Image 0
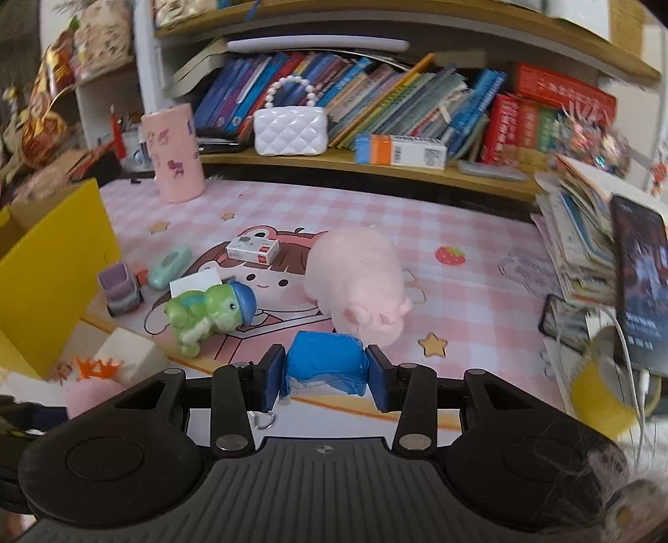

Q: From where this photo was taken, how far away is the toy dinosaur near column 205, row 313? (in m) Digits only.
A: 0.231
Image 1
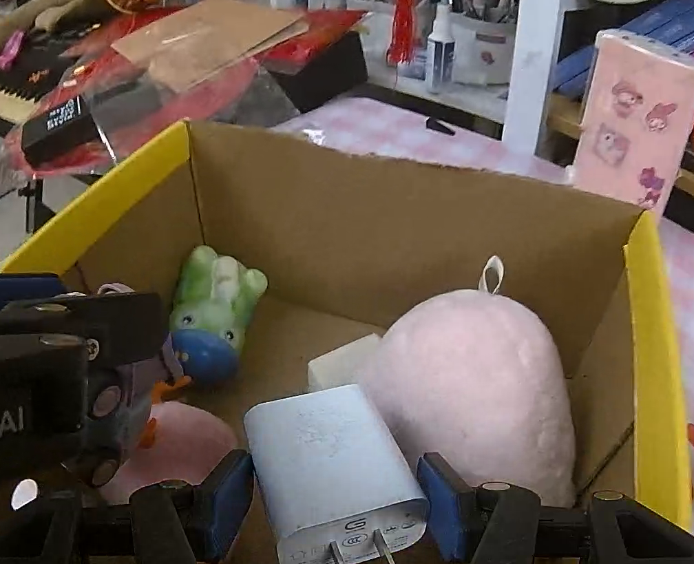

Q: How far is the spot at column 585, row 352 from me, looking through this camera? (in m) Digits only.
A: 0.250
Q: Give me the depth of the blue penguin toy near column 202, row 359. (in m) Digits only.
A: 0.240
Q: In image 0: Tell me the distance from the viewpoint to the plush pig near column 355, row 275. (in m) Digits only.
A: 0.219
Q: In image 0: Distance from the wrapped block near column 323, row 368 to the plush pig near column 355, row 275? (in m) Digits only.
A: 0.102
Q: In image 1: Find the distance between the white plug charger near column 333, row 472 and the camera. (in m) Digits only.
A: 0.123
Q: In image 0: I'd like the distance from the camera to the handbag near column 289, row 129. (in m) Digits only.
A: 0.481
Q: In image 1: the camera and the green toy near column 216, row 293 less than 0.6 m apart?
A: yes
